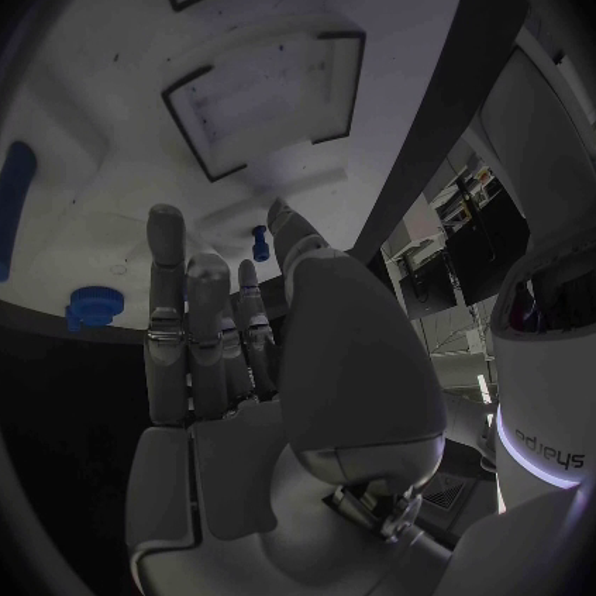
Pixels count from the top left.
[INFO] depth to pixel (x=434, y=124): 0.100 m
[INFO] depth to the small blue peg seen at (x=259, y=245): 0.136 m
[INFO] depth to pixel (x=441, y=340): 3.144 m
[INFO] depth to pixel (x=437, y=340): 3.238 m
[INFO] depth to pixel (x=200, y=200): 0.101 m
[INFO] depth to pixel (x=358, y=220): 0.207 m
